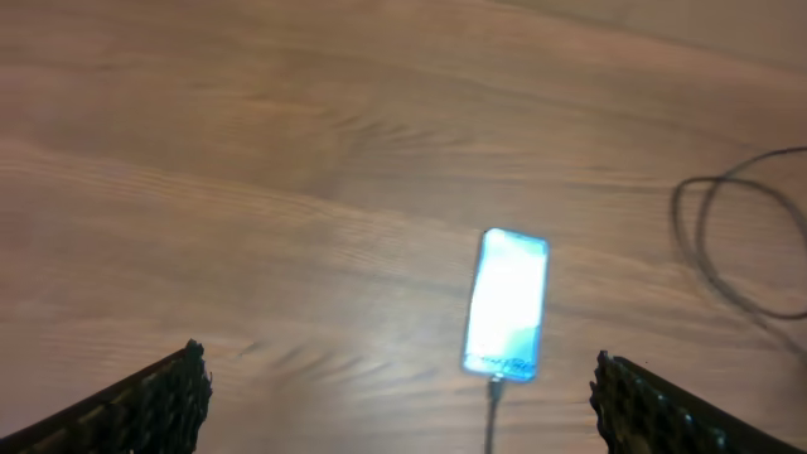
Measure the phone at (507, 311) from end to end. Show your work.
Physical size ≈ 16.0 cm
Endpoints: (498, 376), (518, 233)
Size in the image = sqrt((518 - 498)^2 + (376 - 233)^2) = 144 px
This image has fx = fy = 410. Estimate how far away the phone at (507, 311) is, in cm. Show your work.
Depth = focal length * physical size / size in the image = 410 * 16.0 / 144 = 45.6 cm
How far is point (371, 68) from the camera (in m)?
0.540
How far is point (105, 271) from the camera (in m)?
0.411
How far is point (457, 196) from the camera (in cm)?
49.1
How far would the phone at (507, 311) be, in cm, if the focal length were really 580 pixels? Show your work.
Depth = focal length * physical size / size in the image = 580 * 16.0 / 144 = 64.4 cm
